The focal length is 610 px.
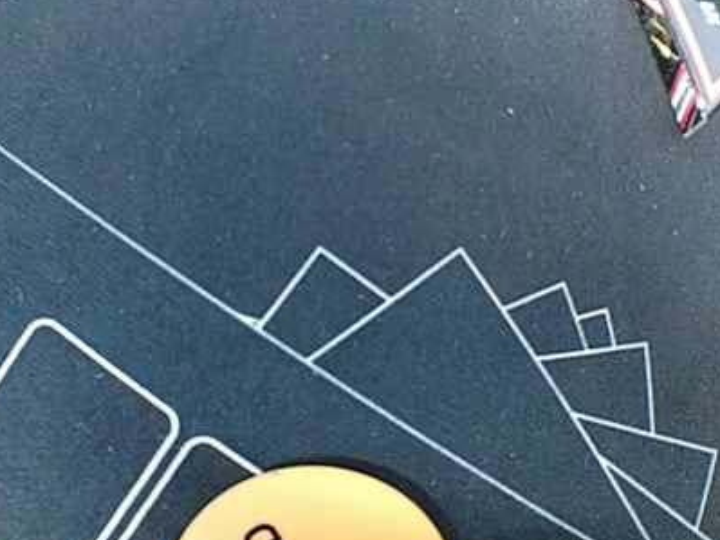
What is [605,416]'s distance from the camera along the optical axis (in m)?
0.11

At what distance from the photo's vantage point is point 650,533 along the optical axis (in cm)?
10.3

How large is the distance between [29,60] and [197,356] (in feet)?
0.24

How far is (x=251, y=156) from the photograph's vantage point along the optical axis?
111mm

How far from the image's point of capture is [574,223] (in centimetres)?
11.6

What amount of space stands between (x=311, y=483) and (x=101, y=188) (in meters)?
0.07

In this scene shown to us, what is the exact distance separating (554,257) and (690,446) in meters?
0.05

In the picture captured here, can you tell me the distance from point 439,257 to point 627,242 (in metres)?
0.04

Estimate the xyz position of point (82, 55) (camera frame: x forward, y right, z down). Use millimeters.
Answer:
(112, -56, -45)

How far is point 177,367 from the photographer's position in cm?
10.0

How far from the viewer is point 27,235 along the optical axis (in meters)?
0.10

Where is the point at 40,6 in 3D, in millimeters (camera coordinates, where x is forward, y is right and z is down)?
(114, -69, -59)

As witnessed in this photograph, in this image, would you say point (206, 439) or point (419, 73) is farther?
point (419, 73)

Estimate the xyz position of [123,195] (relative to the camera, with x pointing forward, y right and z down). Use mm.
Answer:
(106, -43, -14)

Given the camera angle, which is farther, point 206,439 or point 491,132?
point 491,132

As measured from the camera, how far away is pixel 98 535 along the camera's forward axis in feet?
0.30

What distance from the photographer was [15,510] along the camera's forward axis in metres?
0.09

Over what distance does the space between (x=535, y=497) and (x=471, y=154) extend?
65 mm

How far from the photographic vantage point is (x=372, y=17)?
12.2 cm

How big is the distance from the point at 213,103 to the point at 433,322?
0.06 metres
